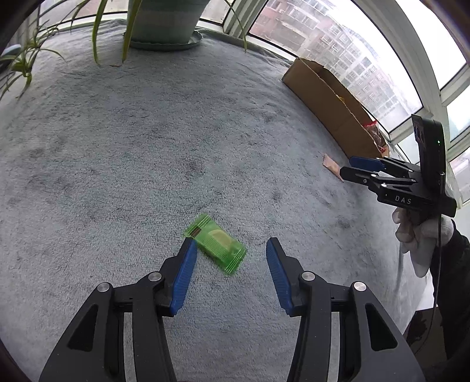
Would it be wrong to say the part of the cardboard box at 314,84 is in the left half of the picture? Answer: yes
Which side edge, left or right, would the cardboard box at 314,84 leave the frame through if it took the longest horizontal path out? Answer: left
